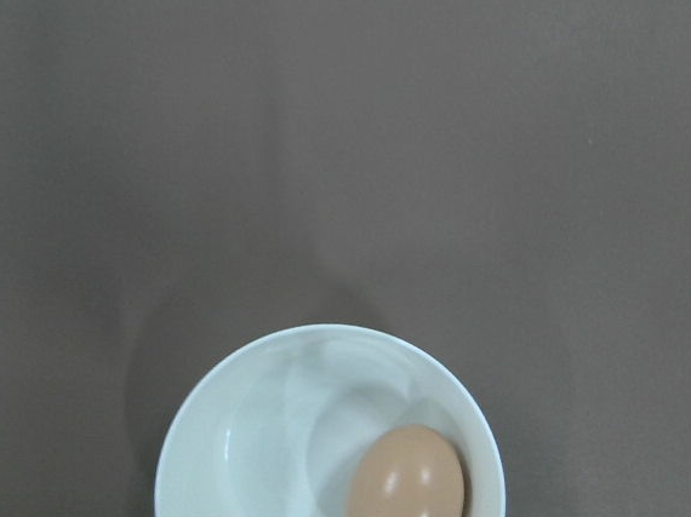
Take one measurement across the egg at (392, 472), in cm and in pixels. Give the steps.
Physical span ≈ 4.0 cm
Opposite edges: (355, 472), (462, 472)
Span in the image = 462 − 355 = 107 px
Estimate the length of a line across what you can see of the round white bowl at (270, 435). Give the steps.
Physical span ≈ 10.7 cm
Opposite edges: (172, 422), (485, 422)
Span in the image = 485 − 172 = 313 px
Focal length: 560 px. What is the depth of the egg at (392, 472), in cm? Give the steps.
Distance from the camera = focal length × physical span / span in the image = 560 × 4.0 / 107 = 20.9 cm
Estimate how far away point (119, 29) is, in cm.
24.8
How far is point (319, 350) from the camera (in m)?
0.23
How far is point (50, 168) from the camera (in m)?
0.25
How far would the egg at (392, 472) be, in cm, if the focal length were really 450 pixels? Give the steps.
Distance from the camera = focal length × physical span / span in the image = 450 × 4.0 / 107 = 16.8 cm
